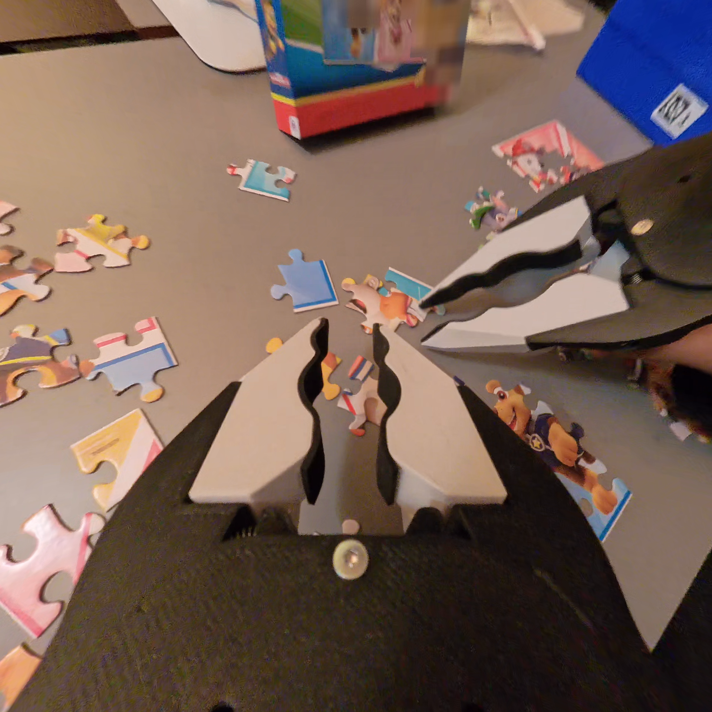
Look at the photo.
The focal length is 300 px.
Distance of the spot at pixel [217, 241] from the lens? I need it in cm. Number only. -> 21.0
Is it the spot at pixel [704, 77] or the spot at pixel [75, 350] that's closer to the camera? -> spot at pixel [75, 350]
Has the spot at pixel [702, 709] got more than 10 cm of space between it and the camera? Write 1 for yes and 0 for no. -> 1
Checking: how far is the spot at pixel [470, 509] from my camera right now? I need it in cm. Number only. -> 6.2
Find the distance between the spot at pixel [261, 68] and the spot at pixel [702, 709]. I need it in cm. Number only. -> 57.1
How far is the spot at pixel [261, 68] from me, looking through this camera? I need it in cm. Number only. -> 28.6
